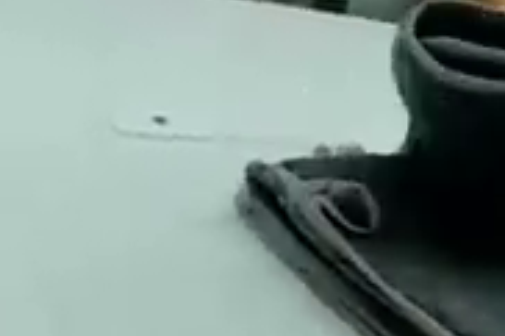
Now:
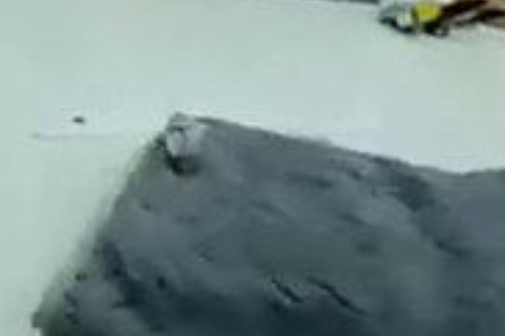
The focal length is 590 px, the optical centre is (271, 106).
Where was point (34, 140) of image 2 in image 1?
[106, 135]
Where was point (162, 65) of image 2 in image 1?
[233, 74]
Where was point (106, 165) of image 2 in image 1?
[178, 166]
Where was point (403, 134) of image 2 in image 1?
hidden
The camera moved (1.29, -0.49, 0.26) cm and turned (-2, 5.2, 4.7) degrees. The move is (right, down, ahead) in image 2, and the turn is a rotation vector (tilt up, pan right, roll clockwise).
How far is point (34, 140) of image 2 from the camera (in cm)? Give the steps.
Match in image 1: (106, 135)
Lens distortion: too large to triangulate
Depth ≈ 33.5 cm
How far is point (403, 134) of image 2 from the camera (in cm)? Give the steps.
Match in image 1: hidden, so can't triangulate
Depth ≈ 46.4 cm
